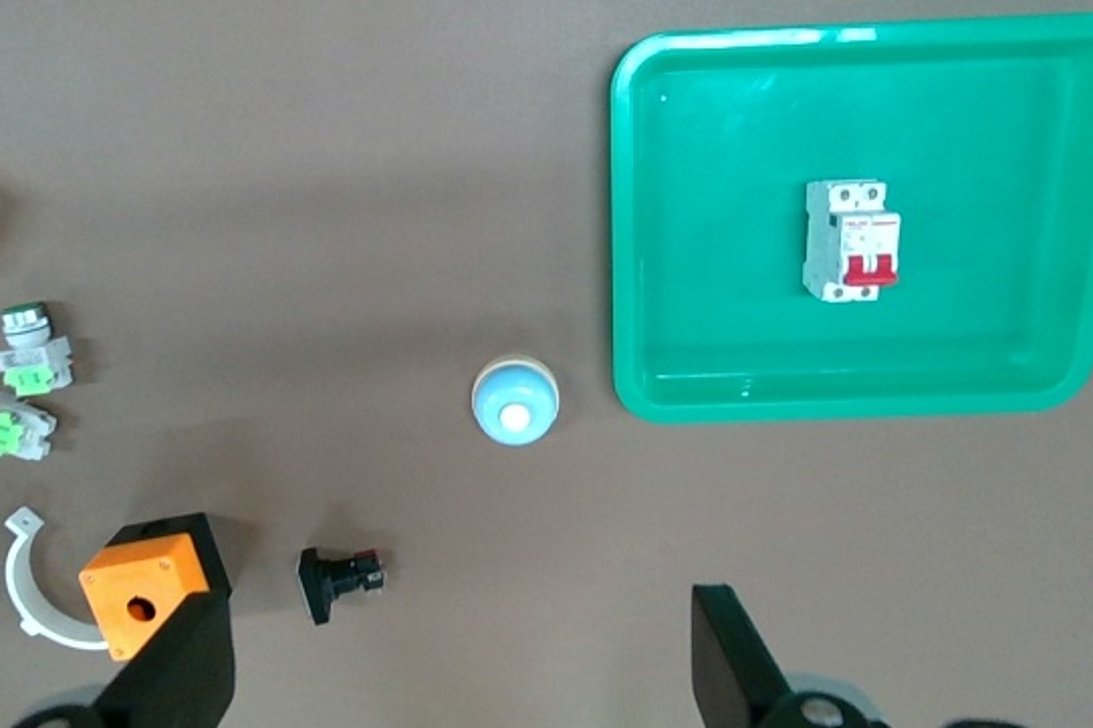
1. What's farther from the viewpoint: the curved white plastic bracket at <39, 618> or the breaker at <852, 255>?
The curved white plastic bracket, it's more distant.
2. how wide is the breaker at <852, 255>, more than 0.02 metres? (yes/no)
yes
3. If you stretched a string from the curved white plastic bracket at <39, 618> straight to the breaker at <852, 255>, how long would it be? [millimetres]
Best guess: 677 millimetres.
